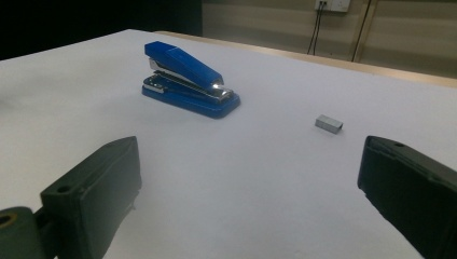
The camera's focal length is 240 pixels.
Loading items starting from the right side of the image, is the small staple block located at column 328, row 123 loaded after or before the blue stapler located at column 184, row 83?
before
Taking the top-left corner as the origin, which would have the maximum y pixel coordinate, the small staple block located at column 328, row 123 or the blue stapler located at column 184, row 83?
the small staple block
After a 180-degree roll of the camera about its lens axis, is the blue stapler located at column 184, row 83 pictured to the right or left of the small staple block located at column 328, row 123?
right
